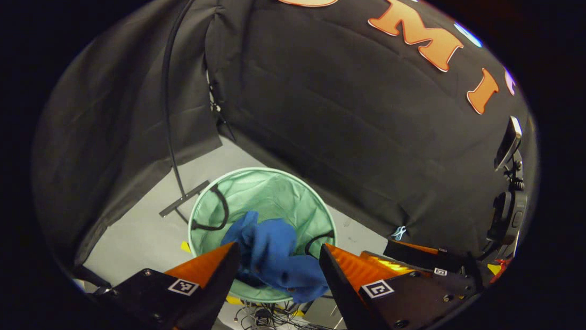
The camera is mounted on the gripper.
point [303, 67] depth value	58.1 centimetres
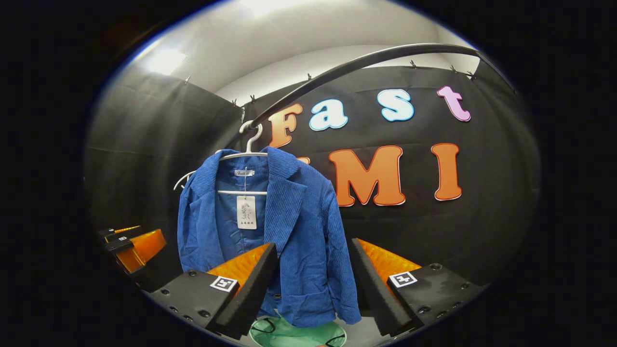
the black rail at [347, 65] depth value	15.5 centimetres
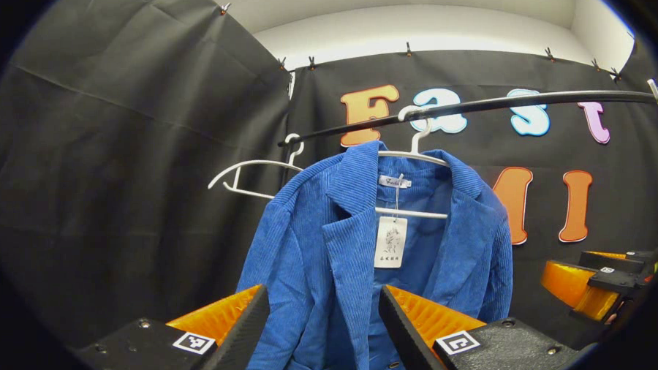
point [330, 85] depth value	108.0 centimetres
